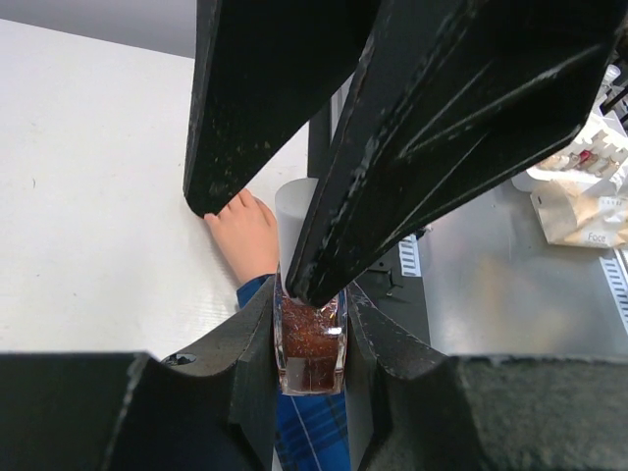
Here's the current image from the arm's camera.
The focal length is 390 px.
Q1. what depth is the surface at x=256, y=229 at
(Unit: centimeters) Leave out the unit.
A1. 46.9

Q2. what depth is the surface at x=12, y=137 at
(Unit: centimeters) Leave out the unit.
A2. 49.0

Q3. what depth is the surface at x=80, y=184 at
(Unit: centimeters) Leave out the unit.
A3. 48.3

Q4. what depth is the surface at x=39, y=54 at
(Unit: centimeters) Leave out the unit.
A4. 55.9

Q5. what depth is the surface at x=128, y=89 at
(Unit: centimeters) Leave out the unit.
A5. 56.9

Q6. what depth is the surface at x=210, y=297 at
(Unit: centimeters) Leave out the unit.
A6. 45.8

